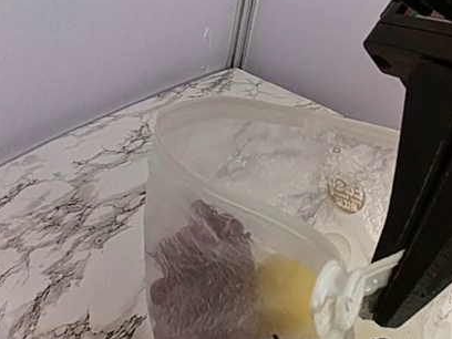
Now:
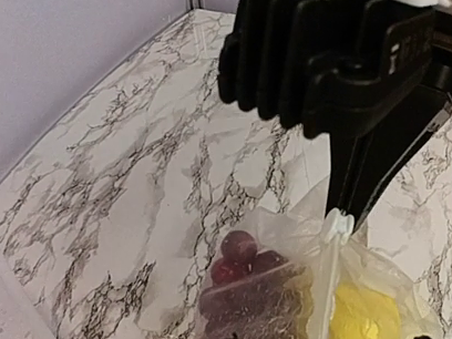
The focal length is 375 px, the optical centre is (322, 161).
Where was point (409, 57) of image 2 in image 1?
moved
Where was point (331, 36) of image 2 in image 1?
moved
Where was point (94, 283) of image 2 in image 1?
[68, 317]
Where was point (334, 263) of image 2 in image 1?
moved
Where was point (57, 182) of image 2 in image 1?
[52, 193]
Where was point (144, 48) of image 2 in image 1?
[177, 89]
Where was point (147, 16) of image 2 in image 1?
[189, 58]
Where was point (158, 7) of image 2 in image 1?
[202, 53]
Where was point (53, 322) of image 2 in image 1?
out of view
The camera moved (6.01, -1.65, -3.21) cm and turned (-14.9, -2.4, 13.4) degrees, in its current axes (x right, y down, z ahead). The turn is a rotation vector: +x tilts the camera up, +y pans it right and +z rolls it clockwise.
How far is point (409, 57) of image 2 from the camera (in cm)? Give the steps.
In image 1: it moved, so can't triangulate
Depth ≈ 7.4 cm
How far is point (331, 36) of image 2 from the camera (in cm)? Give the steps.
In image 1: it moved, so can't triangulate
Depth ≈ 6.4 cm
